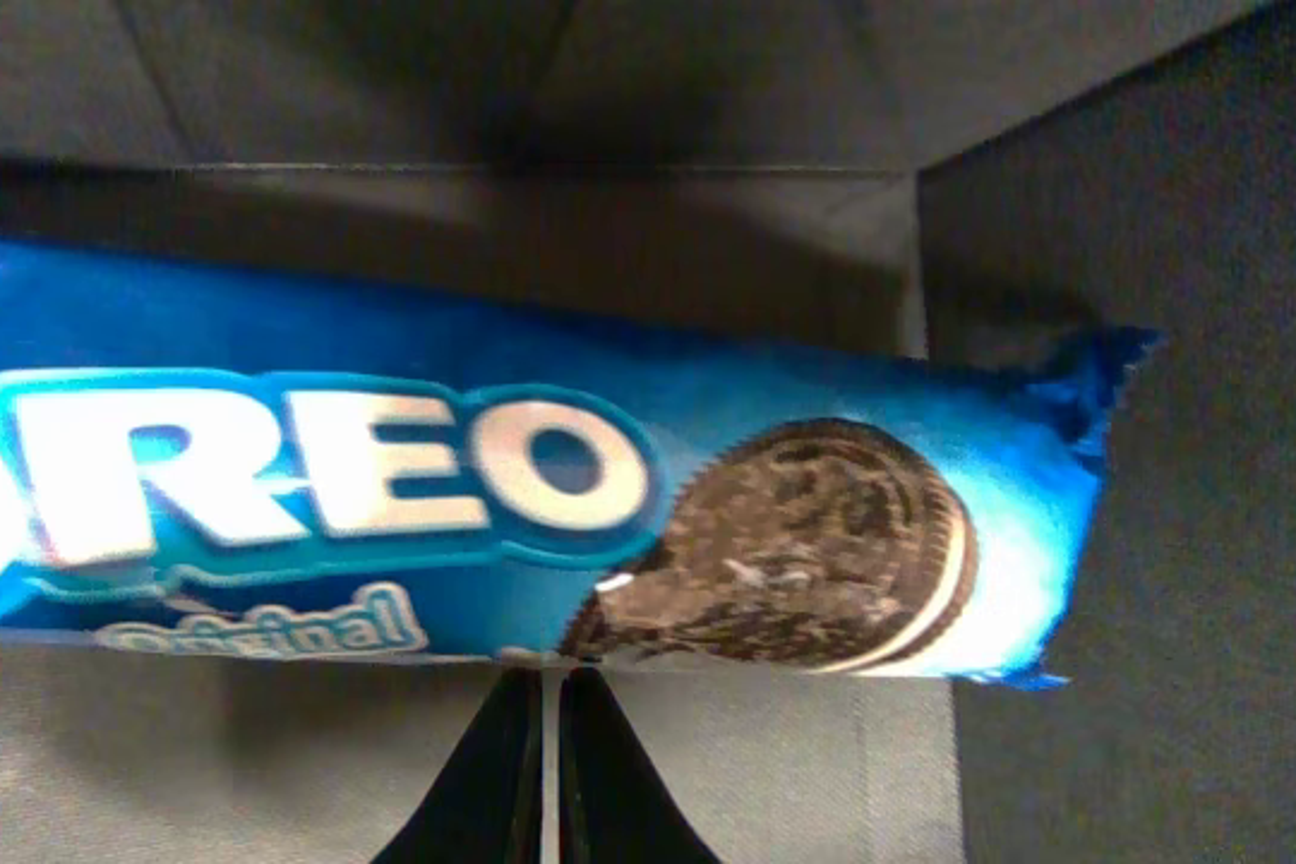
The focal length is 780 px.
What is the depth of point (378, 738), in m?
0.114
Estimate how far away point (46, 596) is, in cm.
7.4
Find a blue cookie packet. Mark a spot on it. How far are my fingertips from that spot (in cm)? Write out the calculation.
Where the fingertips would meet: at (537, 709), depth ~ 9.5 cm
Blue cookie packet: at (133, 454), depth ~ 7.3 cm
Forward = object depth - fingertip depth = 7.3 - 9.5 = -2.2 cm
Right of the fingertips ~ -3.8 cm
Down from the fingertips ~ -3.2 cm
Distance = sqrt(forward**2 + right**2 + down**2) = sqrt((-2.2)**2 + (-3.8)**2 + (-3.2)**2) = 5.4 cm
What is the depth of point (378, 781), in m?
0.114
